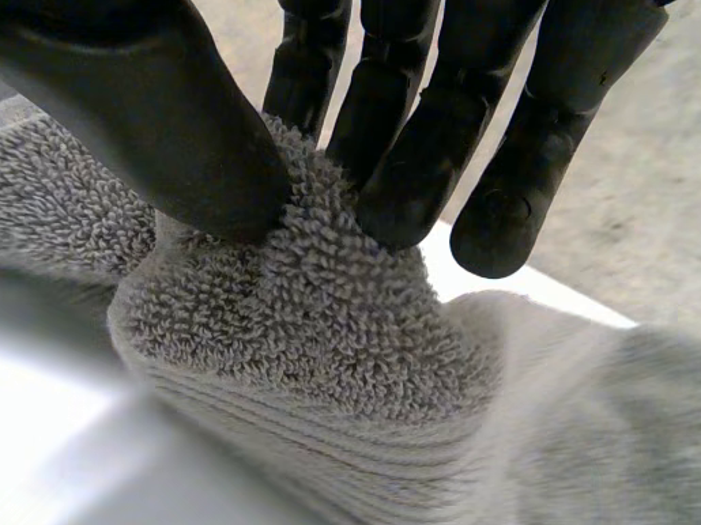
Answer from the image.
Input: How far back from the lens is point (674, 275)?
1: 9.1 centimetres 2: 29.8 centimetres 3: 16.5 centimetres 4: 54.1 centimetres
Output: 4
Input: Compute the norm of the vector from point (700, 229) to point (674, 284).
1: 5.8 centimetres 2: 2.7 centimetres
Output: 1
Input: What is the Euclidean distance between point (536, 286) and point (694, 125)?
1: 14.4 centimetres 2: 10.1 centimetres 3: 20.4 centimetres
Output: 3
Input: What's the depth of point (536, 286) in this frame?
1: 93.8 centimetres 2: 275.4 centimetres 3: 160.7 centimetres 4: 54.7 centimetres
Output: 4
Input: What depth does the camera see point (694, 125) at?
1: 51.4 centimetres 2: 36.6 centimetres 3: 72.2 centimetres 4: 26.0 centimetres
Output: 1
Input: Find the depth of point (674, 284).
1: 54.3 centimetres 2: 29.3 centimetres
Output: 1
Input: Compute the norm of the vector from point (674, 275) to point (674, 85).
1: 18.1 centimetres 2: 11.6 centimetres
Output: 1
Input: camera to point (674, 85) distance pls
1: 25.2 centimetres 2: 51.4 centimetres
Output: 2
